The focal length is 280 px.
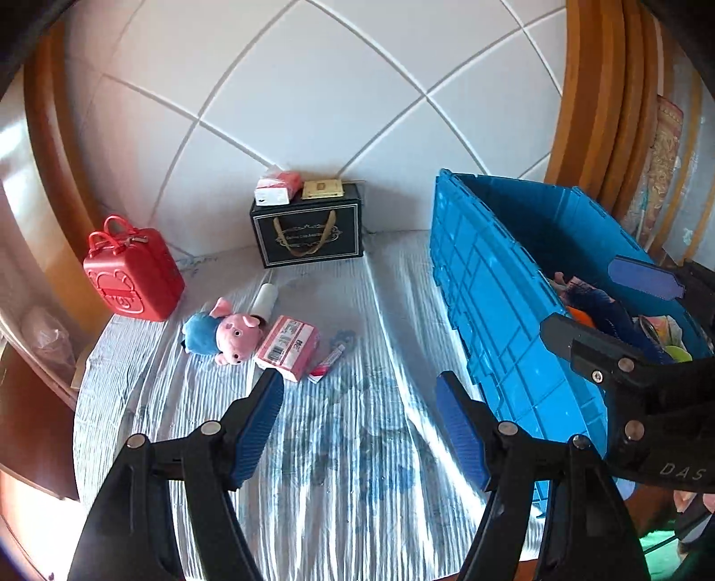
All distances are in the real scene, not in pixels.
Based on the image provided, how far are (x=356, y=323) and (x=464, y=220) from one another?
0.33 m

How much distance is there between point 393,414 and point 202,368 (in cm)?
42.8

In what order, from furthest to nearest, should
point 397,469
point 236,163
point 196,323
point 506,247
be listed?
point 236,163 → point 196,323 → point 397,469 → point 506,247

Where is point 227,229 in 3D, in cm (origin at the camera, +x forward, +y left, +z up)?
(78.4, 40.4, 23.2)

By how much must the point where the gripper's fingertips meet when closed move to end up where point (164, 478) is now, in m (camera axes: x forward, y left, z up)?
(-0.075, 0.059, -0.020)

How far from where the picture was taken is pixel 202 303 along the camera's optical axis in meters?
0.67

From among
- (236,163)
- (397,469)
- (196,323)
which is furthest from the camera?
(236,163)

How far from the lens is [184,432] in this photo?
432mm

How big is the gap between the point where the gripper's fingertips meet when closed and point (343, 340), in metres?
0.45

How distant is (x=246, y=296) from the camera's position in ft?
2.24

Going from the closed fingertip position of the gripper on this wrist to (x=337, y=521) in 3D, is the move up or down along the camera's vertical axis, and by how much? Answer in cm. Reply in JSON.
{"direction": "down", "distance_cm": 31.2}

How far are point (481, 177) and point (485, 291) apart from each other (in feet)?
0.87

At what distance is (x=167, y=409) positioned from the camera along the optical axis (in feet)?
1.51

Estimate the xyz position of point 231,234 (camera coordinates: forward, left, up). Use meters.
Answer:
(0.798, 0.397, 0.220)

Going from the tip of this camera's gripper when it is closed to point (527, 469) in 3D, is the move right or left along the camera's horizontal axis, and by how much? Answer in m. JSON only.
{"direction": "right", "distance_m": 0.049}

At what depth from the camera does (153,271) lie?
53.1 centimetres

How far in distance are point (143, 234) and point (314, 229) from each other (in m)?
0.45

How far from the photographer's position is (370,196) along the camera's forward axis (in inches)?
30.09

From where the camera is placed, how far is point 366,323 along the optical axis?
608 millimetres

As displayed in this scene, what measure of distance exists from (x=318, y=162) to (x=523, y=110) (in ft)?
2.13

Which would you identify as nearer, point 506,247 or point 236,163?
point 506,247

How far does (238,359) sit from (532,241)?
0.74 m

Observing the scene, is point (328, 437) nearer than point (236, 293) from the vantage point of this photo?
Yes

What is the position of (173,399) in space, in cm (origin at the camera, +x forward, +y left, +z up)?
(48.1, 40.2, -21.4)

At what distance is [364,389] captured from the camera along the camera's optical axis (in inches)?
19.73

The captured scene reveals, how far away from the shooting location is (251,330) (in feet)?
1.74

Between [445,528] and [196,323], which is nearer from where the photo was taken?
[445,528]
